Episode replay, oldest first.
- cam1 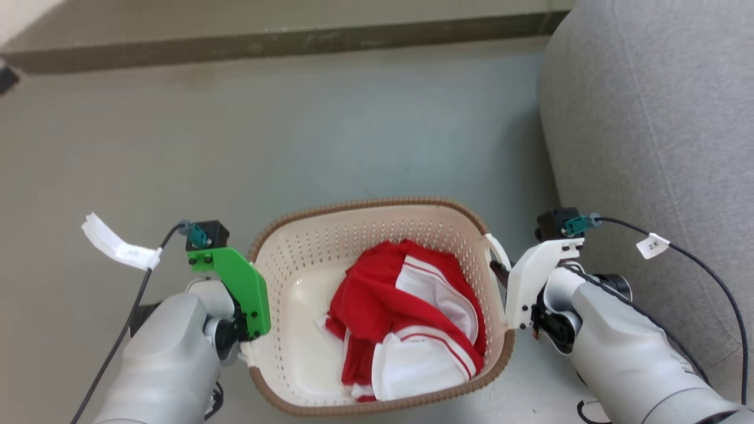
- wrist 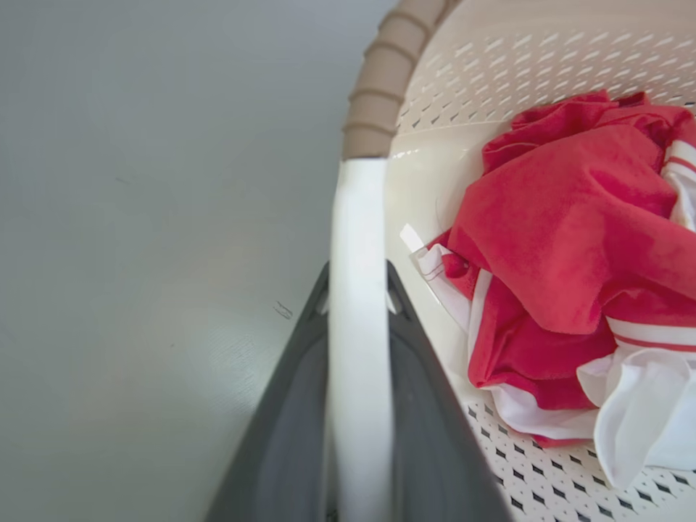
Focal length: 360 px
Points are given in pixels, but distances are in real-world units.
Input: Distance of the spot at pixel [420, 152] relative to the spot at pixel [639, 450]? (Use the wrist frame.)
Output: 16.9 centimeters
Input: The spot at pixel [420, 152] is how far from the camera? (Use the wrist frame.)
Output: 19.2 centimeters
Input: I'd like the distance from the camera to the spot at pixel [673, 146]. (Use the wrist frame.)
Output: 15.1 centimeters
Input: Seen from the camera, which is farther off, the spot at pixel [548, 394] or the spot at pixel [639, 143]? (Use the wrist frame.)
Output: the spot at pixel [548, 394]
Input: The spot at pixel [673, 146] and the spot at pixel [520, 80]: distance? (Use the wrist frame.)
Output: 7.5 centimeters
